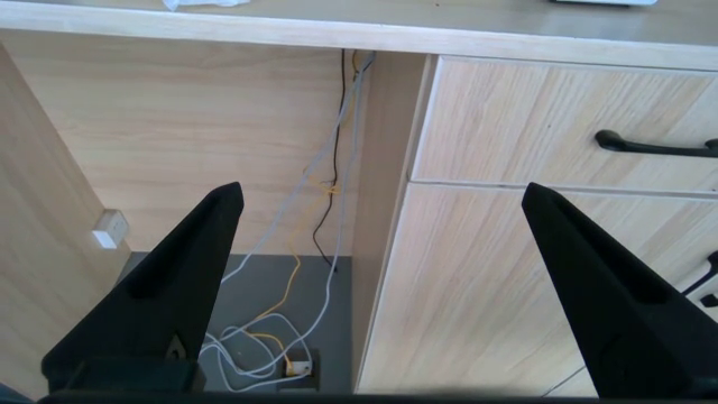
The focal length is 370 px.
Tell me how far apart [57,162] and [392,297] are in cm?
82.4

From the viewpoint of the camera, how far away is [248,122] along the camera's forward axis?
828mm

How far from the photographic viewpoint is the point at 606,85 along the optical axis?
29.1 centimetres

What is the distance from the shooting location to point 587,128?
32.4cm

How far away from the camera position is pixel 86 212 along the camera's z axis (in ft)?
3.059

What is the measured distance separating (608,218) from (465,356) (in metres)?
0.359

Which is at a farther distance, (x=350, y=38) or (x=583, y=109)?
(x=583, y=109)

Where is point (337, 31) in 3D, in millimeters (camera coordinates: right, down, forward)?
(-14, -132, 265)

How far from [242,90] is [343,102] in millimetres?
212

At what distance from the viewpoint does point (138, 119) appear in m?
0.821

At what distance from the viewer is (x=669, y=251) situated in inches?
19.39

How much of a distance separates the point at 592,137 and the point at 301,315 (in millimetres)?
898

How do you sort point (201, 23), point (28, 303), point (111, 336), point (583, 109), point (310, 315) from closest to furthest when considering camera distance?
point (111, 336)
point (201, 23)
point (583, 109)
point (28, 303)
point (310, 315)

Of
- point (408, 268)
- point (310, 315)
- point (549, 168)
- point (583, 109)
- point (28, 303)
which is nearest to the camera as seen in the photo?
point (583, 109)

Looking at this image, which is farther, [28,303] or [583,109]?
[28,303]

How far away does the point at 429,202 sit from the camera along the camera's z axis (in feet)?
1.311

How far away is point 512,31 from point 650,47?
0.102m

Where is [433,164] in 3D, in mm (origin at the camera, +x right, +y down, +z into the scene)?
(74, -49, 355)

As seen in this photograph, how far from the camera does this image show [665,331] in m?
0.074

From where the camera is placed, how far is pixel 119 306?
0.077 meters

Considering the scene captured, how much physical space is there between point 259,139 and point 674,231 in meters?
0.763

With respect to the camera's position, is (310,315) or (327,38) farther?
(310,315)

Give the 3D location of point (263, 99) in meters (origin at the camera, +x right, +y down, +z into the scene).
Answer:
(-0.197, -0.246, 0.784)
